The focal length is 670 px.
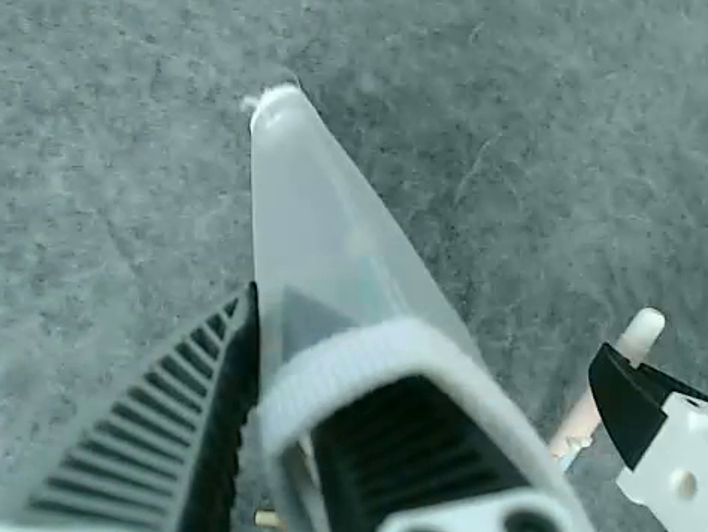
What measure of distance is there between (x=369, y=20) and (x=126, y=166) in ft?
0.40

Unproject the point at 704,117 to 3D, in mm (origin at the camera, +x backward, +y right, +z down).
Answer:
(-339, 174, -74)

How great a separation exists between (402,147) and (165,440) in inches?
8.87

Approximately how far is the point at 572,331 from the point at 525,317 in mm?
25

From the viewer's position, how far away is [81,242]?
26.6 cm

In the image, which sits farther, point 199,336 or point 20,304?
point 20,304

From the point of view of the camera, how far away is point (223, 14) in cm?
27.7

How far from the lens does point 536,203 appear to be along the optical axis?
0.32m

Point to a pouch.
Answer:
(308, 206)

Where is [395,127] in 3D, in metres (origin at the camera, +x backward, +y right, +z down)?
(-0.297, 0.018, -0.061)

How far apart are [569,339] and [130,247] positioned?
202 millimetres

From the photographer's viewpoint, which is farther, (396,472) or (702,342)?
(702,342)

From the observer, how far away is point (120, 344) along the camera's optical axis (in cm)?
27.2

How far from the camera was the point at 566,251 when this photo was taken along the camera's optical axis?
0.32 m

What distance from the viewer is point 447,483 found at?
86 millimetres

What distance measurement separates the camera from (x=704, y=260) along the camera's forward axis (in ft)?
1.11

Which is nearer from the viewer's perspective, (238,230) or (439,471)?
(439,471)

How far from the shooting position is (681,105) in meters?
0.34
